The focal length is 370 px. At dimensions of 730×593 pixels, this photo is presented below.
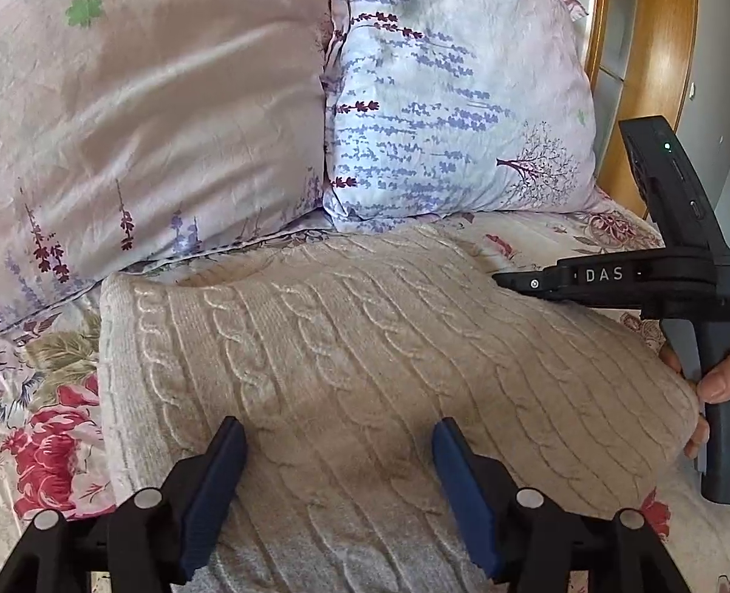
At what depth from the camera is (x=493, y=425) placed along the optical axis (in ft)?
0.398

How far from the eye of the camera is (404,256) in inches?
7.68

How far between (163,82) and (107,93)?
3.5cm

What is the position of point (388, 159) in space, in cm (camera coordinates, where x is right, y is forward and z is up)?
(2.0, 28.8, 11.1)

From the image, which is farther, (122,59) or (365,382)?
(122,59)

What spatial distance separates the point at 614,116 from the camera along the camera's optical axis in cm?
122.7

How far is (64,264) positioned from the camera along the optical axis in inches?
6.98

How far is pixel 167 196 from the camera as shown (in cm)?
20.8

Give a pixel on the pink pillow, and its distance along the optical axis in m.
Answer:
(101, 122), 0.152 m

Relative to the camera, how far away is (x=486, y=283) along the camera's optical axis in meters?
0.188

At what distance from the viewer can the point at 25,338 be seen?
172 mm

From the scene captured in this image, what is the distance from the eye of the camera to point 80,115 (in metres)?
0.141

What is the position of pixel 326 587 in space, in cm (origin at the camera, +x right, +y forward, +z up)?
(-0.9, 7.6, -7.6)

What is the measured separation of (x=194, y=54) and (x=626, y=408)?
0.998 ft

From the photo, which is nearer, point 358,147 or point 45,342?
point 45,342

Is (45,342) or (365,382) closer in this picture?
(365,382)

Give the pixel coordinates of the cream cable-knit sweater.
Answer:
[344, 365]

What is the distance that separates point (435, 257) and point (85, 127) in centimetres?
20.9

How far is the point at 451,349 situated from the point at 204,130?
7.72 inches
